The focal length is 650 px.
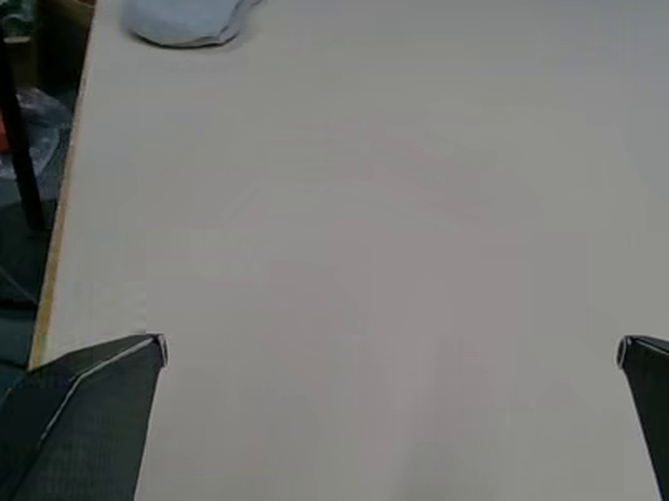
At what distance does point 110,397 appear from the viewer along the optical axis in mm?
81

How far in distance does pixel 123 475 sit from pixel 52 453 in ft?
0.071

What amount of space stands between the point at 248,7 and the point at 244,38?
0.049 m

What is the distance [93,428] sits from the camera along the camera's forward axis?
74mm

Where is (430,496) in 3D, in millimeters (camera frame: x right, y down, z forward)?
(26, 66, 171)

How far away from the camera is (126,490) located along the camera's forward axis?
85 millimetres

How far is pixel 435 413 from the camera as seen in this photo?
7.67 inches

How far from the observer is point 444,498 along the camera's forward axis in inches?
6.69

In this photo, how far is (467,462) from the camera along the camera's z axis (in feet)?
0.590

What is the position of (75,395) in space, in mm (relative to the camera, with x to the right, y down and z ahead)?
(-29, 16, 72)

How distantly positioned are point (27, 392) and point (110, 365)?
0.012m

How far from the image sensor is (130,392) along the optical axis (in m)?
0.088

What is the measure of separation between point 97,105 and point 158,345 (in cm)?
30.9

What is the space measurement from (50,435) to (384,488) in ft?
0.408

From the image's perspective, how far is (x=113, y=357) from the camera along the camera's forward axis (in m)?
0.085

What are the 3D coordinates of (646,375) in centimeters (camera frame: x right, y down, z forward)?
(4.7, 1.9, 9.5)

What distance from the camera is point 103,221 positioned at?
0.918ft
